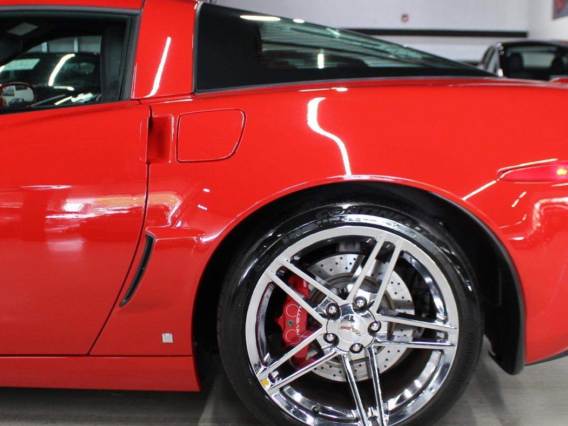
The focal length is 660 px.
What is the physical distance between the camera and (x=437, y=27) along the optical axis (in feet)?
53.0

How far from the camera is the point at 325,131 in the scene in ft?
5.02

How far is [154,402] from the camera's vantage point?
1.93m

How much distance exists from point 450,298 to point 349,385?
32cm

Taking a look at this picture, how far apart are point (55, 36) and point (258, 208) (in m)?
0.73

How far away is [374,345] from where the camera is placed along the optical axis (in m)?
1.60

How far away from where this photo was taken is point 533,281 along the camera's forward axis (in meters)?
1.57

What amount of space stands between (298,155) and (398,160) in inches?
9.0

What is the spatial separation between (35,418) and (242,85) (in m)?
1.06

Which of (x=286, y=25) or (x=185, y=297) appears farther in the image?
(x=286, y=25)

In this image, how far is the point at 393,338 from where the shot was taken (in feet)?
5.25

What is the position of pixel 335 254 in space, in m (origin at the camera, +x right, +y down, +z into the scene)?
(0.12, 0.10, 1.63)

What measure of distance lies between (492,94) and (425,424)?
2.65ft

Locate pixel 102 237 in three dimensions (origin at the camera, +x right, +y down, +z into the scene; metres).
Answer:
(-0.42, 0.06, 1.52)

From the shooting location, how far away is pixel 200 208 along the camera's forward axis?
59.7 inches

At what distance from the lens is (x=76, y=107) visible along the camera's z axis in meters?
1.60

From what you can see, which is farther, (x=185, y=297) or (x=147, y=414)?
(x=147, y=414)

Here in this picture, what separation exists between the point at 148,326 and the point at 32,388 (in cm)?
67

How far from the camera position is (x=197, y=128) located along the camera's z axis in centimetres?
154

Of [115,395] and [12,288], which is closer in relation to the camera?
[12,288]

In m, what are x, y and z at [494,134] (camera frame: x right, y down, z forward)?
(0.49, -0.18, 1.54)
